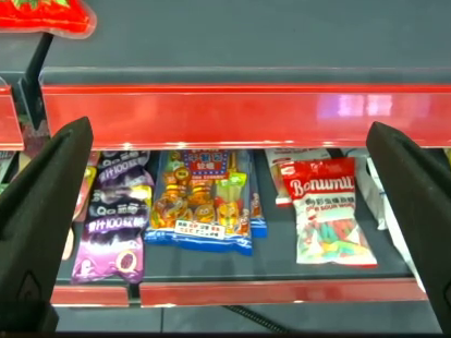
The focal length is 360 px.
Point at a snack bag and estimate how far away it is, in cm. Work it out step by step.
Location: (318, 179)
Edges: (319, 160), (336, 261)
Span in pixels = sqrt((336 - 319)**2 + (261 - 160)**2) = 102 px
Real span ~ 16.5 cm
Depth = focal length * real span / span in pixels = 360 * 16.5 / 102 = 58.2 cm
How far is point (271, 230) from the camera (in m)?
0.555
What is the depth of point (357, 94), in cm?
20.6
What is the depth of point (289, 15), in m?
0.237
